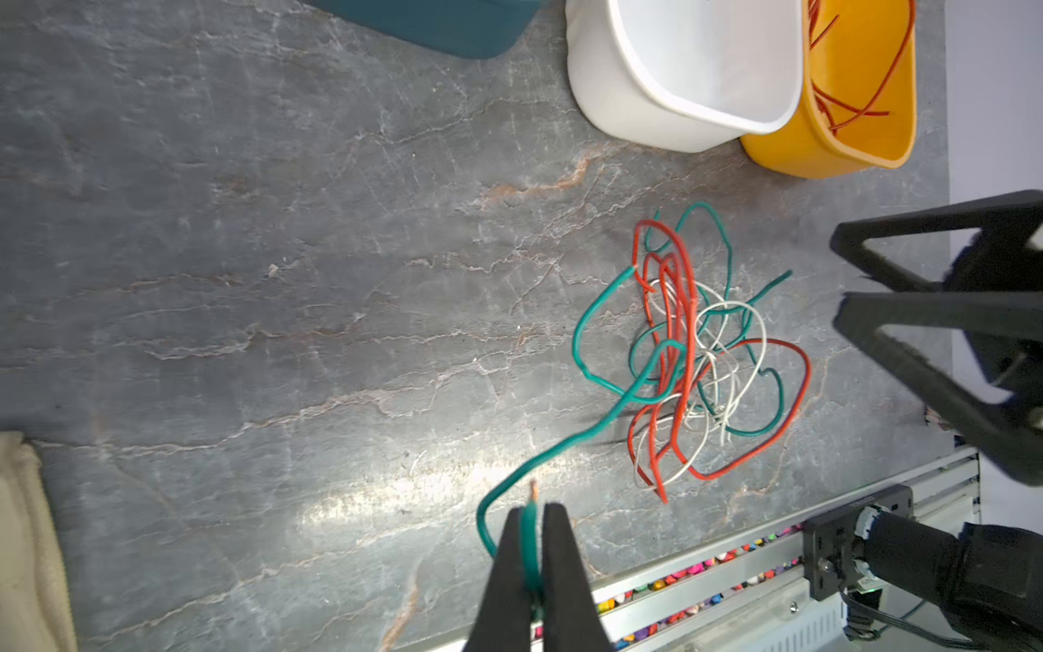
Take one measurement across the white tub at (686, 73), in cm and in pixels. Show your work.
Physical size ≈ 16.3 cm
Edges: (569, 76), (802, 76)
Apparent size = 802 - 569 = 233 px
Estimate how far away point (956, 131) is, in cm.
50.6
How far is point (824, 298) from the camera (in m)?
0.38
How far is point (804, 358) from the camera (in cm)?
35.6
